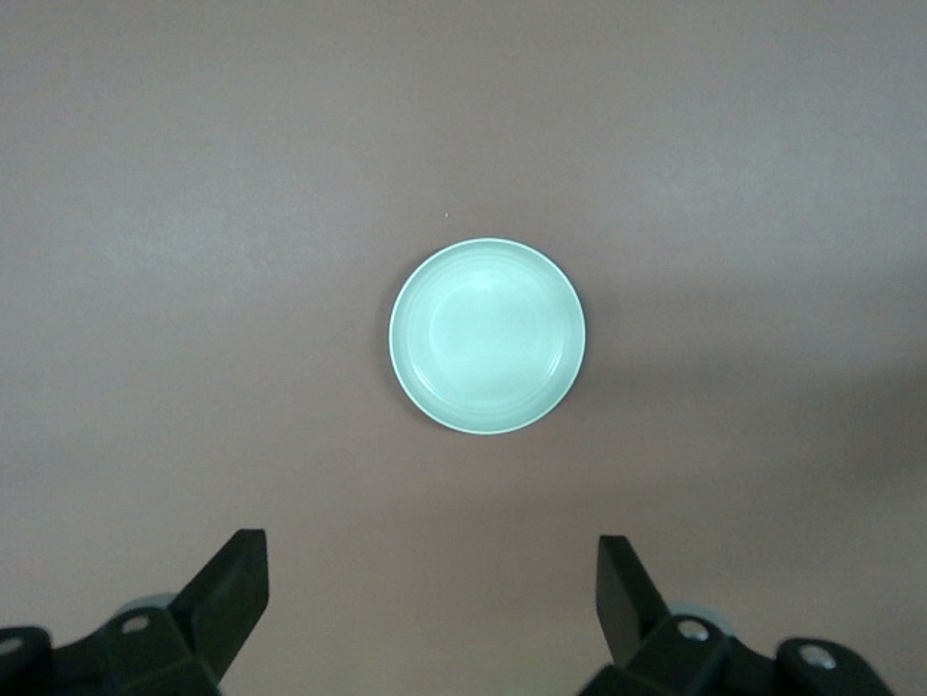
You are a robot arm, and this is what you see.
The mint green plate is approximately 18.2 cm in width.
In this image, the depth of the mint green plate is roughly 53.4 cm.
